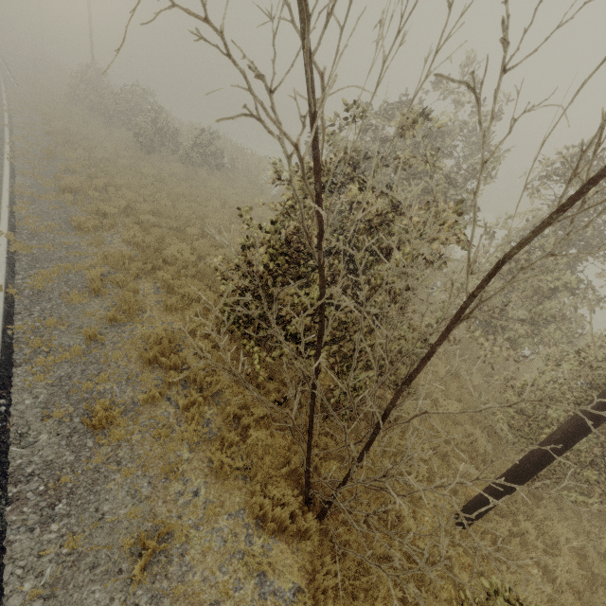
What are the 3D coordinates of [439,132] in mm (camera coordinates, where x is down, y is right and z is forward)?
(-5112, 4092, 9062)

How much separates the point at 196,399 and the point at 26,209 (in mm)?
10406

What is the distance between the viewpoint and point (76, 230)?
10.5m

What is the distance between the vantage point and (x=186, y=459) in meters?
5.43

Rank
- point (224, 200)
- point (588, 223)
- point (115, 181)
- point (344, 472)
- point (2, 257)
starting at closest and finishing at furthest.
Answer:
point (588, 223)
point (344, 472)
point (2, 257)
point (115, 181)
point (224, 200)

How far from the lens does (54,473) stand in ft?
15.6

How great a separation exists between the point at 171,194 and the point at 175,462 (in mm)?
13166

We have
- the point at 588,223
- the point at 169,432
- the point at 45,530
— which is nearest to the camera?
the point at 588,223

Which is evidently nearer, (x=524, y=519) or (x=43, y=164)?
(x=524, y=519)

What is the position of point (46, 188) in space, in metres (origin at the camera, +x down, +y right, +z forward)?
(-4.81, -10.79, 12.77)

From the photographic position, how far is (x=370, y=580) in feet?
14.7

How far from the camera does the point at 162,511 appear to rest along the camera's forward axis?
472cm

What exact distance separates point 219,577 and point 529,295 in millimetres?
8901

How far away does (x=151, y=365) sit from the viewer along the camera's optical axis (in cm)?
689

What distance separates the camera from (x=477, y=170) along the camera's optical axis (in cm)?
822

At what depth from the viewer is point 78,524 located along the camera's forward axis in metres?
4.35

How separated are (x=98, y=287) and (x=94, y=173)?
9.89 m

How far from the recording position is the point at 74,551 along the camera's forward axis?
4.11m

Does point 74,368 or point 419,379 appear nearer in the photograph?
point 74,368

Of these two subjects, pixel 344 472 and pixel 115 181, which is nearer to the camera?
pixel 344 472

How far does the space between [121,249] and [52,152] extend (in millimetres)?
10978

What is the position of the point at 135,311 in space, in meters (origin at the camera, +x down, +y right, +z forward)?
(0.24, -4.49, 8.15)
